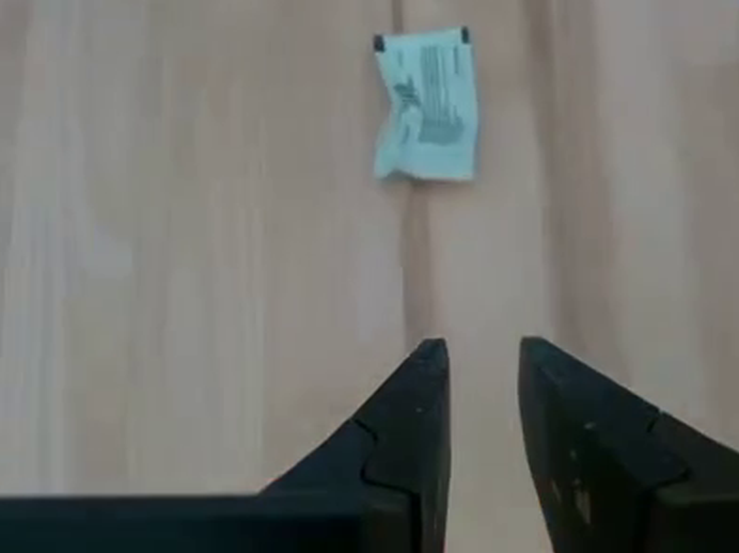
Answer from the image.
Give me the width of the pale green sachet seen at (x=427, y=59), please. Report lengths in mm. Number only.
=> 29
Depth reading at the pale green sachet seen at (x=427, y=59) in mm? Number only.
=> 213
